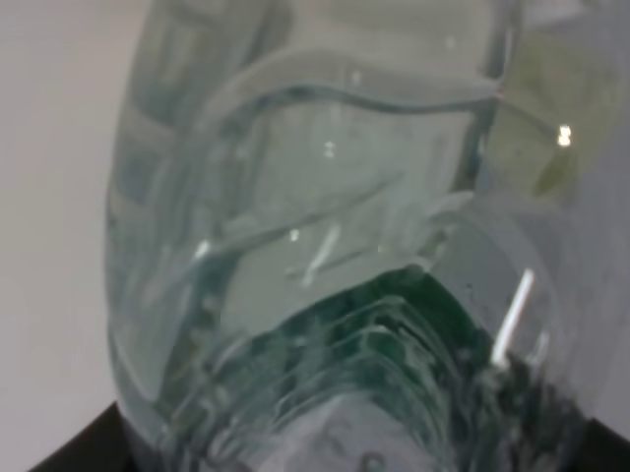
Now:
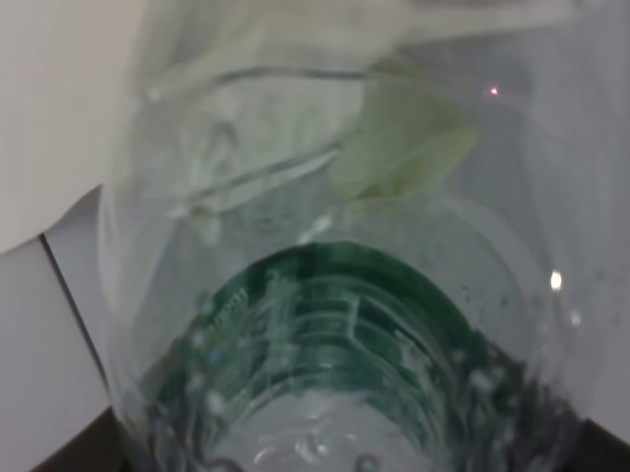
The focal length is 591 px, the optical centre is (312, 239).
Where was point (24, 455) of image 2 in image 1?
out of view
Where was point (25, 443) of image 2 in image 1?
out of view
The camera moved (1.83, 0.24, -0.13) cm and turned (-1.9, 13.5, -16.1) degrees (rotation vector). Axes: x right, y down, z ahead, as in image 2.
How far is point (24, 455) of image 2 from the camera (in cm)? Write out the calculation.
In image 1: out of view, so can't triangulate
Estimated depth ≈ 36.3 cm
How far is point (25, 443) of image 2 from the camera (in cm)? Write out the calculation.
In image 1: out of view, so can't triangulate
Estimated depth ≈ 36.5 cm
